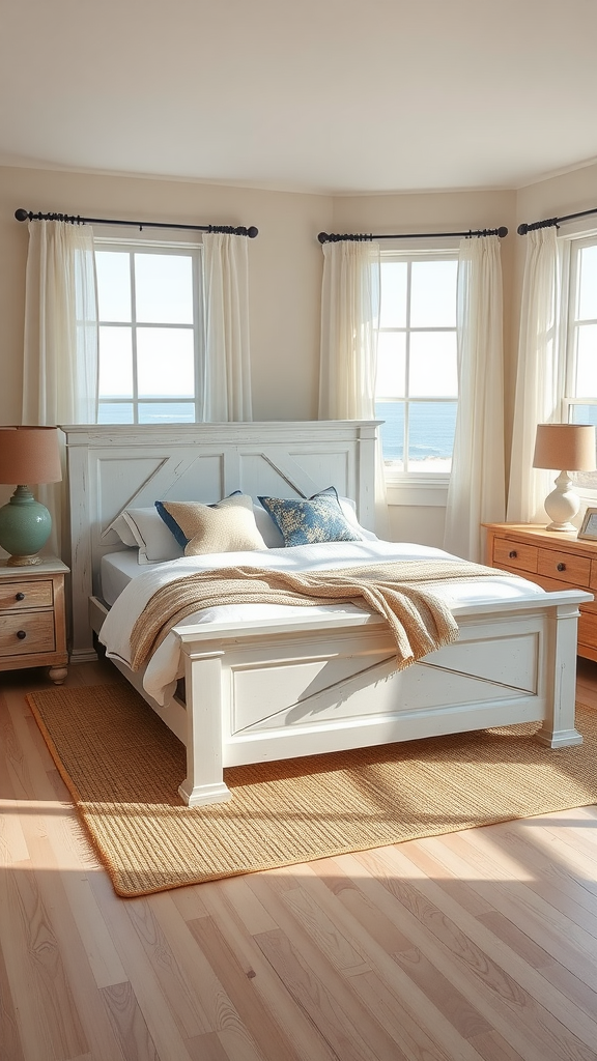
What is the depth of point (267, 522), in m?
4.746
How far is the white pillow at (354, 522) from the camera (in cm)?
496.5
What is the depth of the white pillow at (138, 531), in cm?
456.6
